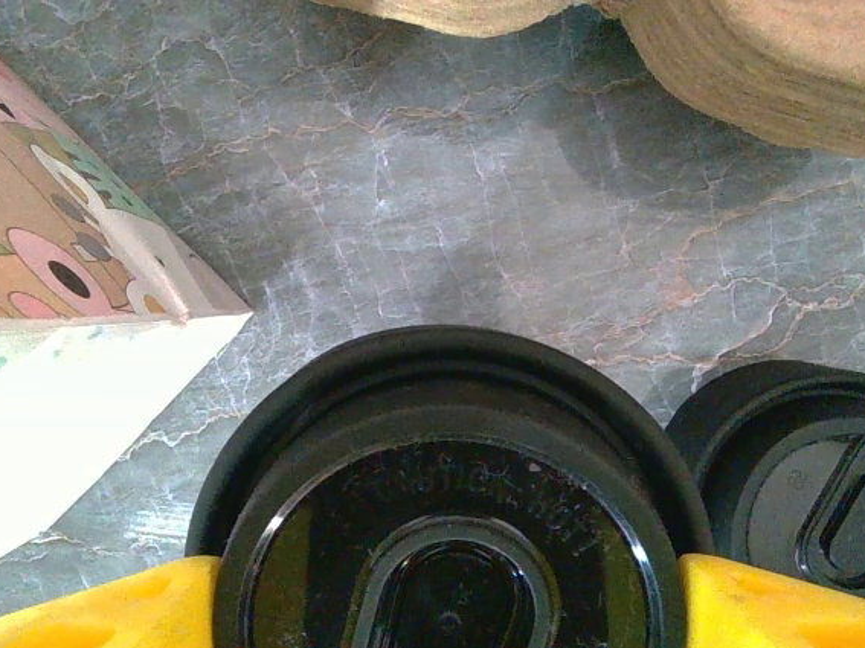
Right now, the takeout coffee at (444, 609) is 5 millimetres from the gripper tips.
